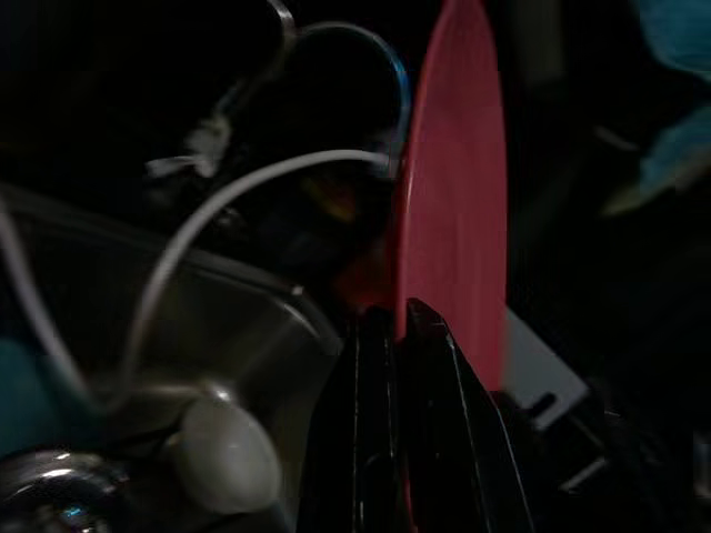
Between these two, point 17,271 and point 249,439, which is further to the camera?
point 249,439

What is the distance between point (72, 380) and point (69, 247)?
4.47 inches

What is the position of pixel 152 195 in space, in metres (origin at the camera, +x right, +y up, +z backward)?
(-0.214, 0.070, -0.478)

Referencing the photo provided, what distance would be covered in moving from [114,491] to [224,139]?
1.099 feet

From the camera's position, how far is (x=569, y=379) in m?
0.762

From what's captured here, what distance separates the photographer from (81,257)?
1.332ft

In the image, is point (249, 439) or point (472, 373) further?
point (249, 439)

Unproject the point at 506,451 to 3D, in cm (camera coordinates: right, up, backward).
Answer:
(2.2, -2.7, -6.6)

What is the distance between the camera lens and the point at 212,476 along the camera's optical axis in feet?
1.601

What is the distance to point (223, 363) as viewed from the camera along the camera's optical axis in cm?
64.0

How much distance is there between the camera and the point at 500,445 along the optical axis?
6.6 cm

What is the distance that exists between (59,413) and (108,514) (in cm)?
12.9

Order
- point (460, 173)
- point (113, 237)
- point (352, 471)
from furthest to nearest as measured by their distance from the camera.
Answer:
point (113, 237) > point (460, 173) > point (352, 471)

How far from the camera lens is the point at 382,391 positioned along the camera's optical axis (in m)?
0.074

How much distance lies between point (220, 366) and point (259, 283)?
0.447ft

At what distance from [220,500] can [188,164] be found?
1.156 ft

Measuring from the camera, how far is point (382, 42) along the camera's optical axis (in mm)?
453

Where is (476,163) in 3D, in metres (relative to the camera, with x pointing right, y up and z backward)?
(0.055, 0.046, -0.210)

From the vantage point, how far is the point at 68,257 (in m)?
0.397

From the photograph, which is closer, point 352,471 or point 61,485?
point 352,471

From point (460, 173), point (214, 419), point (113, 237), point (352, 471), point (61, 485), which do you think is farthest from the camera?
point (214, 419)

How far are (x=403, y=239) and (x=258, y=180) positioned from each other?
333 millimetres

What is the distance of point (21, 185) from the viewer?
352 millimetres
